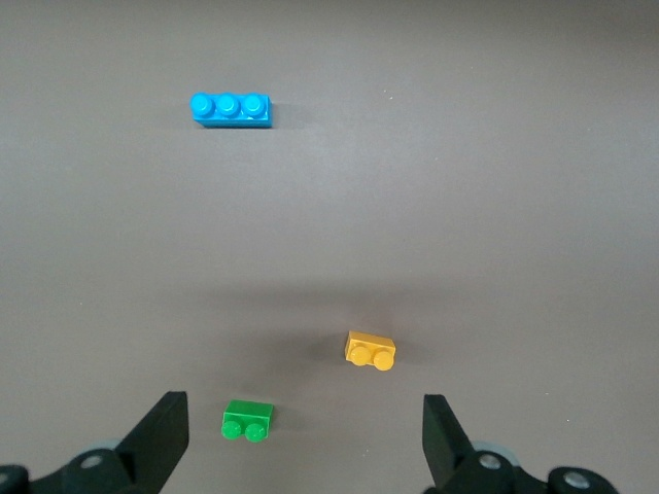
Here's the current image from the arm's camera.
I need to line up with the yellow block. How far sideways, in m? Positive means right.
0.052
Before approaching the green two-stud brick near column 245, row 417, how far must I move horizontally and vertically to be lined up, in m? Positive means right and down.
[-0.107, 0.193]
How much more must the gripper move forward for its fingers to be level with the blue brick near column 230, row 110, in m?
0.335
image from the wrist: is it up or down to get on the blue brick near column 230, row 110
up
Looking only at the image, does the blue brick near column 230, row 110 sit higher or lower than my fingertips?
higher
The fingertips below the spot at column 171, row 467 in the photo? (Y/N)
N
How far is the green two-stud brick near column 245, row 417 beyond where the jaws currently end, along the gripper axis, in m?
0.354
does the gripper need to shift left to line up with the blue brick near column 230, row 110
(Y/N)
Y
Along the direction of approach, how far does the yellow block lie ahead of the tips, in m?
0.353
